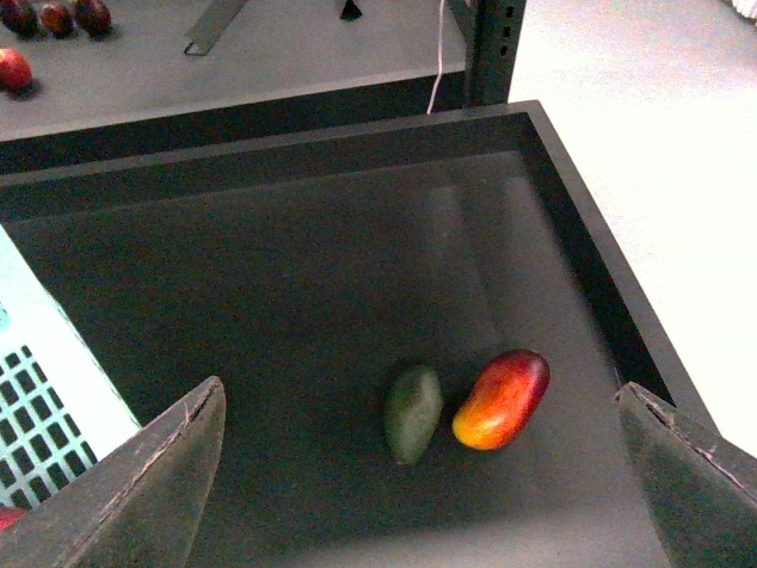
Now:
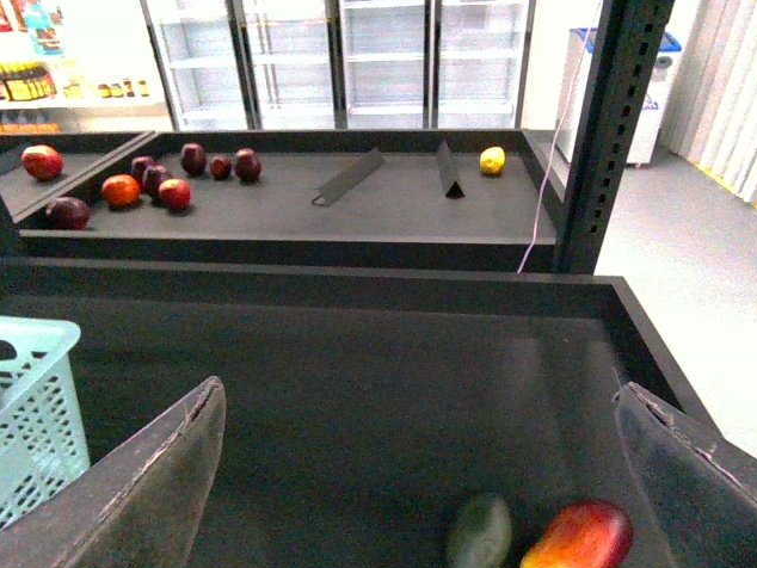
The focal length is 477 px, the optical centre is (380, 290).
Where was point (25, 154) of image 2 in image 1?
out of view
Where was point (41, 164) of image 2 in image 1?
out of view
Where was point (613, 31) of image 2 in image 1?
out of view
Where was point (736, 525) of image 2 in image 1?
on the gripper
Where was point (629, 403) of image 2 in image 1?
on the gripper
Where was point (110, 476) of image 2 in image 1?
on the gripper
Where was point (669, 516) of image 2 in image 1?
on the gripper
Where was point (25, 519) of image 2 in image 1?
on the gripper
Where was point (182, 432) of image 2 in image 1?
on the gripper
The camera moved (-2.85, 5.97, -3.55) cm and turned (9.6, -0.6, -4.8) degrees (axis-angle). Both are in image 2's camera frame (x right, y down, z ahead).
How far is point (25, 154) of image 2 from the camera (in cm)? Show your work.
Match in image 1: out of view, so can't triangulate
Depth: about 135.3 cm
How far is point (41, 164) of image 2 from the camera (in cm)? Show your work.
Match in image 1: out of view, so can't triangulate
Depth: about 135.5 cm
